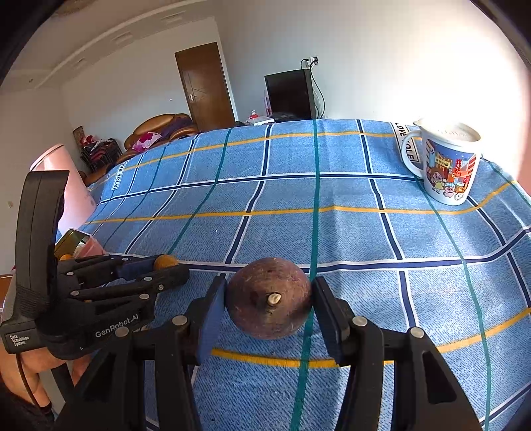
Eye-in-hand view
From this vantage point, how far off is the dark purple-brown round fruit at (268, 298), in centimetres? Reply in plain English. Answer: Measured from the camera, the dark purple-brown round fruit at (268, 298) is 8.9 centimetres away.
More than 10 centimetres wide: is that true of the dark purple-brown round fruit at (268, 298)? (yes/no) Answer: no
